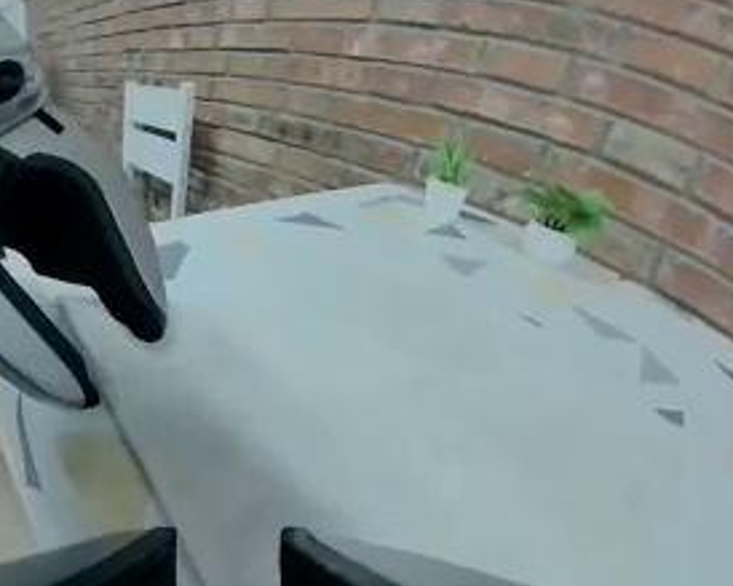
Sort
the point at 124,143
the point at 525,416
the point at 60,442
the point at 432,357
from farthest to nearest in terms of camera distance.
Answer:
the point at 124,143, the point at 432,357, the point at 525,416, the point at 60,442

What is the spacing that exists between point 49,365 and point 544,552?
0.208 m

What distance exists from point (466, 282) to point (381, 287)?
0.318 ft

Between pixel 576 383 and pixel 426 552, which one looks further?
pixel 576 383

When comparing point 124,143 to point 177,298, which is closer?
point 177,298

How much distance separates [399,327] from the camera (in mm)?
282

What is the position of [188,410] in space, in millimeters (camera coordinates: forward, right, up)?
(166, -79, -53)

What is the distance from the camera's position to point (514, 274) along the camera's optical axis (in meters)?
0.436

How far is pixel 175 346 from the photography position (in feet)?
0.663

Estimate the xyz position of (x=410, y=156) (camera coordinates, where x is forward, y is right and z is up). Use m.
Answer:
(0.666, 0.076, 0.218)

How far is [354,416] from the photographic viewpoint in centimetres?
19.5

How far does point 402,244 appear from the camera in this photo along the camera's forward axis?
432 mm

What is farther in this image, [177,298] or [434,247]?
[434,247]

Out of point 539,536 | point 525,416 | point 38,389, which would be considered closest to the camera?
point 38,389

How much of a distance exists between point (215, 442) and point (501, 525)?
128 millimetres

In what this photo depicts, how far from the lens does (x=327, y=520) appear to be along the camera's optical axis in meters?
0.140

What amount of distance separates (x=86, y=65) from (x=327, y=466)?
1682 mm

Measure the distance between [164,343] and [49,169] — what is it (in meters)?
0.111

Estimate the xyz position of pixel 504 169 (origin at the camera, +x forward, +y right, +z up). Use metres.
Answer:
(0.593, 0.199, 0.174)

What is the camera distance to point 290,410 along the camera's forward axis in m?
0.186

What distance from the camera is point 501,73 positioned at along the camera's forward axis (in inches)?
21.79

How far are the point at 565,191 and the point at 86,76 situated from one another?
1583 mm

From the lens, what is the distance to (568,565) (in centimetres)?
15.1
